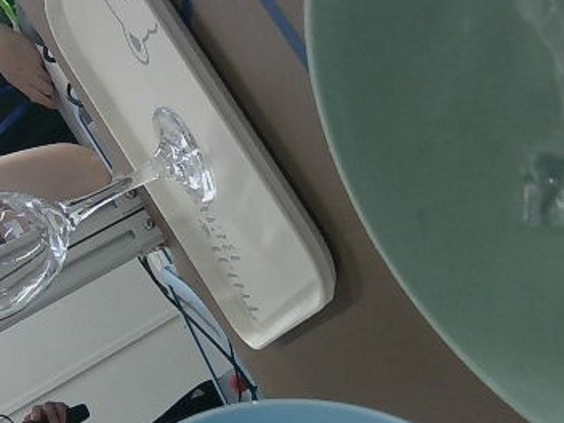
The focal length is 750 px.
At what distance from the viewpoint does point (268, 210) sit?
412mm

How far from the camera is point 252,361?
623 mm

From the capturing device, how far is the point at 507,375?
7.10 inches

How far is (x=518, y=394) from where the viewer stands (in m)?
0.177

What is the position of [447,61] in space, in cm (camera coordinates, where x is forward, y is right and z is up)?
(18.3, 3.9, 3.6)

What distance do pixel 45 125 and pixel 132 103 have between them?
0.900 metres

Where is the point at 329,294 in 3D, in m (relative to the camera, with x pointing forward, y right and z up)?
(0.373, 0.024, -0.041)

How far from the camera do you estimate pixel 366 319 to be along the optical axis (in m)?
0.378

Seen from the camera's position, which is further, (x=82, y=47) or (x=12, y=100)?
(x=12, y=100)

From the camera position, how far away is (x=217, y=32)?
1.186ft

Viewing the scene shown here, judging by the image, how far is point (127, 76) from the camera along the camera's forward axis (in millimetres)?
517

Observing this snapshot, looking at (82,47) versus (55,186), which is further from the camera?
(55,186)

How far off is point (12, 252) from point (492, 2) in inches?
12.93

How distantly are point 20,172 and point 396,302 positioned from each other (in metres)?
0.994

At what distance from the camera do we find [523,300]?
0.186m

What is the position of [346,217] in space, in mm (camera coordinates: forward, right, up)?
(339, 29, -3)

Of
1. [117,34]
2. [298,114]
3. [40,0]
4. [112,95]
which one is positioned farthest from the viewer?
[40,0]

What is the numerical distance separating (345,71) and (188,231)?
0.404 m

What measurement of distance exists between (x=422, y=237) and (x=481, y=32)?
0.051 metres

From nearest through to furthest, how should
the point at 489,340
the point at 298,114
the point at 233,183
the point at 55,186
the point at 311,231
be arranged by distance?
the point at 489,340 → the point at 298,114 → the point at 311,231 → the point at 233,183 → the point at 55,186

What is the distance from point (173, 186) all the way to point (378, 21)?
39.8cm

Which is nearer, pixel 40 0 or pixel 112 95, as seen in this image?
pixel 112 95

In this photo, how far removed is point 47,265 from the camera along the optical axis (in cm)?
44.0
